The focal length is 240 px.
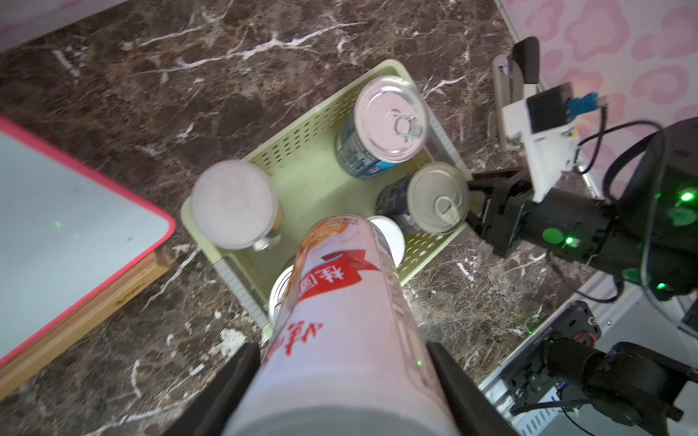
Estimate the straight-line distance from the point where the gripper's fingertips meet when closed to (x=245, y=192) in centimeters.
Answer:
14.4

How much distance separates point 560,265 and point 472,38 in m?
0.401

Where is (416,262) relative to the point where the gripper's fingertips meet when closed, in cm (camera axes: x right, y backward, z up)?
(8.9, -19.5, 0.0)

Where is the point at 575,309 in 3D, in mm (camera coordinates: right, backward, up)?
(406, -423, -149)

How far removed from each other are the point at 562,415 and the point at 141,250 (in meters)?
0.672

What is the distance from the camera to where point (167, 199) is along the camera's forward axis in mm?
317

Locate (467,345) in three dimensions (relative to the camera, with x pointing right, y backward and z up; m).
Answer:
(0.202, -0.390, -0.192)

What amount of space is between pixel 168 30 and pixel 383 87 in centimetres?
30.1

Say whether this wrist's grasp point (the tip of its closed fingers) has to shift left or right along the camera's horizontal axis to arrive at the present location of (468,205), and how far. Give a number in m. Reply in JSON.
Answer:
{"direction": "right", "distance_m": 0.144}

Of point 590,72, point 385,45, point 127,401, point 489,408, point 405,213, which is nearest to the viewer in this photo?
point 489,408

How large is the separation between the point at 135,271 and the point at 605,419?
29.93 inches

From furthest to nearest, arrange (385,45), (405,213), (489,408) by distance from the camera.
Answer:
1. (385,45)
2. (405,213)
3. (489,408)

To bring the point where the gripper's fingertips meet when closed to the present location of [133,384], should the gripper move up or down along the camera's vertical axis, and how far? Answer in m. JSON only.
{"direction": "down", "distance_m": 0.142}

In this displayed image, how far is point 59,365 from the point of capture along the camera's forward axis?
11.29 inches

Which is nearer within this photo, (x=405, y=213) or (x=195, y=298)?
(x=405, y=213)

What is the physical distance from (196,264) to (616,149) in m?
0.755

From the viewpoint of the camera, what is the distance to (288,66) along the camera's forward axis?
1.163 ft

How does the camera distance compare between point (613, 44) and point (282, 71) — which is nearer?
point (282, 71)

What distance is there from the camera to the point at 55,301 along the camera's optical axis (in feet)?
0.756

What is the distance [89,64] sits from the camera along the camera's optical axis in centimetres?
30.7

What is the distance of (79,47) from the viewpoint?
30.6cm

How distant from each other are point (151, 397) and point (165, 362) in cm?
4.1

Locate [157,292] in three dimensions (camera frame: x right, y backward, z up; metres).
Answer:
(-0.233, -0.310, -0.089)

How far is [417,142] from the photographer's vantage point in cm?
26.9

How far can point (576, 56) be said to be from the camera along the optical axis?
1.481 feet

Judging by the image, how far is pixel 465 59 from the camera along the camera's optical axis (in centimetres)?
41.3

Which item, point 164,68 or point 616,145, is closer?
point 164,68
